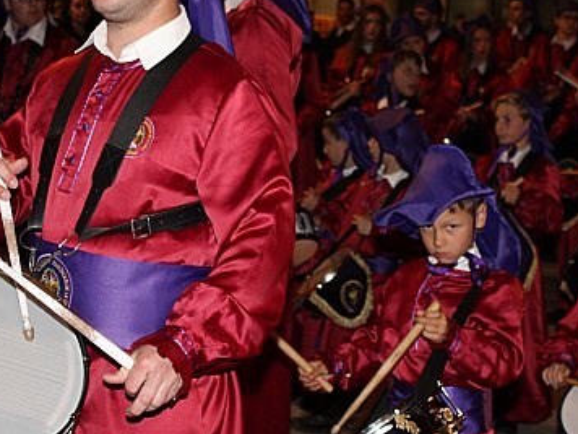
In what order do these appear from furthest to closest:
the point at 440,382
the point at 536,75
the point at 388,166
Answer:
the point at 536,75, the point at 388,166, the point at 440,382

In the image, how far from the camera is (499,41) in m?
16.6

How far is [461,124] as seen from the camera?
41.9 feet

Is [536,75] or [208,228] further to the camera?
[536,75]

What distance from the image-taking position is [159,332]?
336cm

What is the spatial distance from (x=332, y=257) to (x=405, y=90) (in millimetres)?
4011

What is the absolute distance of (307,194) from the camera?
7686 mm

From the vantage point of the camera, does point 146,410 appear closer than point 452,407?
Yes

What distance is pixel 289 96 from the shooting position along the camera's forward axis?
19.0ft

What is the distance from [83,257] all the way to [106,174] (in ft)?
0.64

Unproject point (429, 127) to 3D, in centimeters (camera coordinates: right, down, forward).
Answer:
(114, -73, 1283)

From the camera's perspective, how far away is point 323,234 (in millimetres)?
7525

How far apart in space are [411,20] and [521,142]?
6902 mm

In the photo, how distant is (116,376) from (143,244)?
0.40 m

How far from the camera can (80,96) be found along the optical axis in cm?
375

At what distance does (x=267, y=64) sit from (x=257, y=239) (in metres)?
2.35

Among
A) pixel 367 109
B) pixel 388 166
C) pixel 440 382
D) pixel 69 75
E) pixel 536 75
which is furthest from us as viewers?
pixel 536 75

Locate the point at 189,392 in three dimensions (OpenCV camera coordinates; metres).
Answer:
(-0.22, 0.39, 3.53)

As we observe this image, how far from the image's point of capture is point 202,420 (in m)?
3.58

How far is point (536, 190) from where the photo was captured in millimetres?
8147

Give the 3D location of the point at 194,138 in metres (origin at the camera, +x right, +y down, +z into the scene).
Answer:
(-0.22, -0.18, 3.57)

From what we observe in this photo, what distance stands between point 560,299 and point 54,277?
7.18 m
